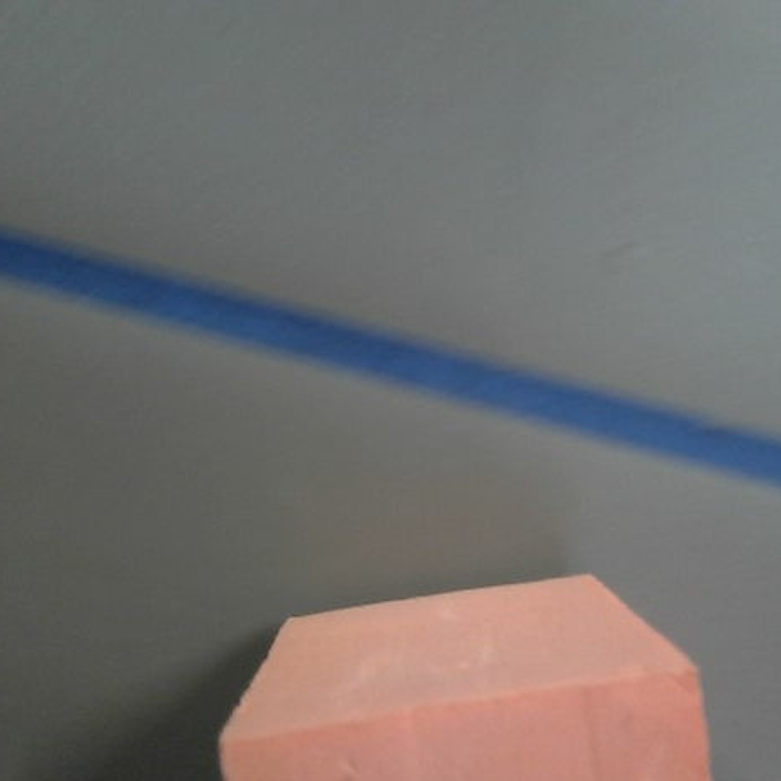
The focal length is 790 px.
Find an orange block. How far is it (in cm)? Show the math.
Location: (527, 696)
Edge pixels: (245, 695), (700, 695)
Apparent size = 700 - 245 = 455 px
True size ≈ 6.4 cm
Distance = focal length · true size / apparent size = 790 · 6.4 / 455 = 11.1 cm
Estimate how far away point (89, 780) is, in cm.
16.3
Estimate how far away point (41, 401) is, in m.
0.16
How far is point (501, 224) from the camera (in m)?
0.16
